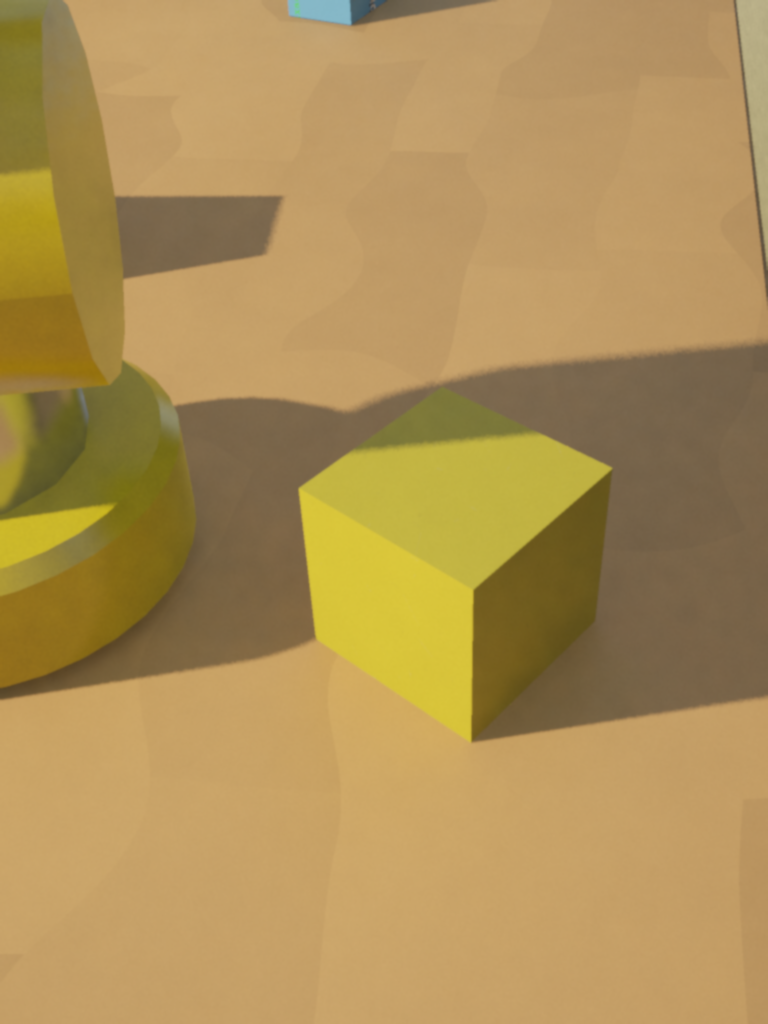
depth from camera for the block at (455, 556) Answer: 9.2 in
Given 5 in, is the spot at (570, 462) nearer the camera than that? True or false? Answer: false
Which is nearer to the camera, would you say: the spot at (700, 429) or the spot at (144, 615)? Answer: the spot at (144, 615)
